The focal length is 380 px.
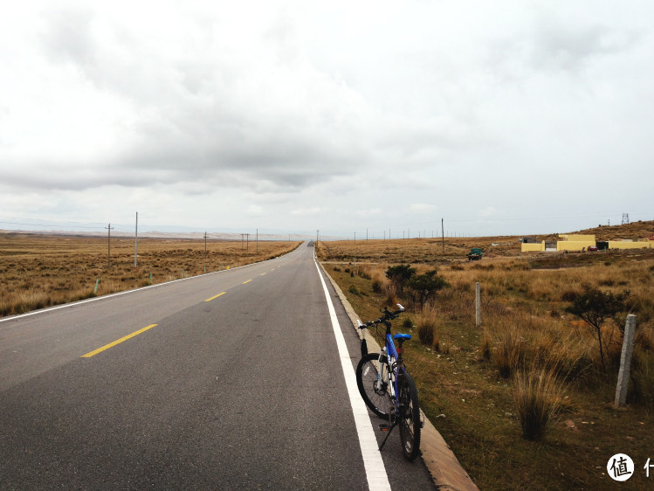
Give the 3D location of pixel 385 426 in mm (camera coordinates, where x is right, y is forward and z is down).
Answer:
(583, 3771, 1822)

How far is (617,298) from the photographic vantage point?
7.14 meters

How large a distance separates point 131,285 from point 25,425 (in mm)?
17343

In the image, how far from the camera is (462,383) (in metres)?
5.90

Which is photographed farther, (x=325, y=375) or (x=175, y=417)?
(x=325, y=375)

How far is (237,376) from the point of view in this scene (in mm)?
5282

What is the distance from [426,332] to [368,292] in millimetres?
10209

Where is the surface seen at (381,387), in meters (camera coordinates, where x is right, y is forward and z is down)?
(0.59, 4.10, 1.55)

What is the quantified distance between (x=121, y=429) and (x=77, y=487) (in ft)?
3.08

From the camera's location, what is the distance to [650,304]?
11.9 m

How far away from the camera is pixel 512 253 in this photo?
2506 inches

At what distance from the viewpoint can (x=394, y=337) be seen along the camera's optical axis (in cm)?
392

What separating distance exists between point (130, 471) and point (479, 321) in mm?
9560

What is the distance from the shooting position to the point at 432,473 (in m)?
3.16

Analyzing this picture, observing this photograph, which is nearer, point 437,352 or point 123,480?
point 123,480

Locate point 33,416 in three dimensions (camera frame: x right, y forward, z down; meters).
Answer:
(-3.10, 3.89, 1.81)

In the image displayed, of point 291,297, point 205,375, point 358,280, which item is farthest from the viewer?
point 358,280

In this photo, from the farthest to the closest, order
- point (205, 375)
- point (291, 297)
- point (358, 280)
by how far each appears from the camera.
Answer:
point (358, 280), point (291, 297), point (205, 375)

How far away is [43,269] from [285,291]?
3851 centimetres

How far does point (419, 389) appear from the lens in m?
5.43

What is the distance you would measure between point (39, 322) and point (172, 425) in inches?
297

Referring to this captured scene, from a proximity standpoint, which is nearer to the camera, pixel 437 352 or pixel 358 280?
pixel 437 352

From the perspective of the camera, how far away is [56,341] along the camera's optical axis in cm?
709
